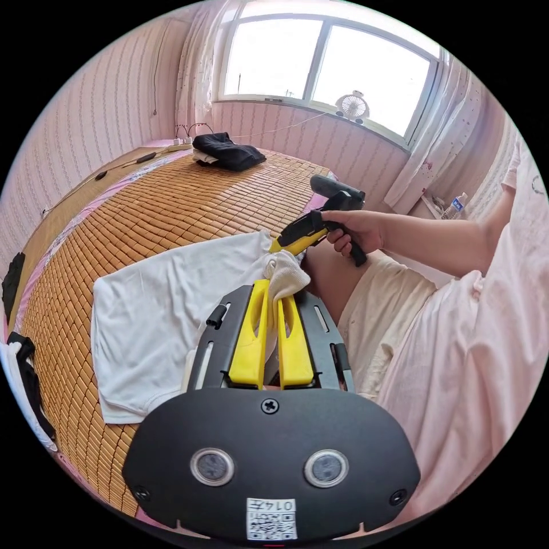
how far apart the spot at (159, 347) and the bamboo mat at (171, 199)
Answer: ~53.9 centimeters.
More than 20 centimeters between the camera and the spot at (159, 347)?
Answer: Yes.
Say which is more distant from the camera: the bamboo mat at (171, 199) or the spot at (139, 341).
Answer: The bamboo mat at (171, 199).
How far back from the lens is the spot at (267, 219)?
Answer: ~49.8 centimeters.
